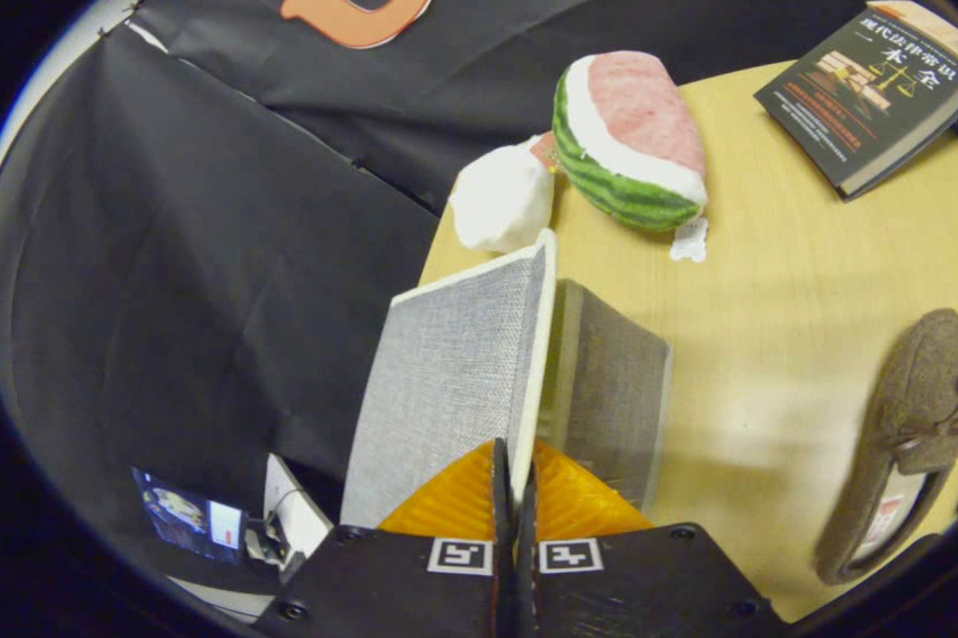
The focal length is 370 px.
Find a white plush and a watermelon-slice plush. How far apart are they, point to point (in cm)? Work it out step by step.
White plush: at (502, 199), depth ≈ 42.8 cm
Watermelon-slice plush: at (635, 142), depth ≈ 29.5 cm
Offset in the image plane ≈ 12.7 cm
Depth offset = 42.8 - 29.5 = 13.3 cm
Total distance = √(offset in the image plane² + depth offset²) = √(12.7² + 13.3²) = 18.4 cm
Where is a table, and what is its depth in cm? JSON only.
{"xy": [787, 295], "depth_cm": 25.2}
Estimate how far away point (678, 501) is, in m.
0.225
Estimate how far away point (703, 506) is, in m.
0.209
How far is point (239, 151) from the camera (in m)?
0.634
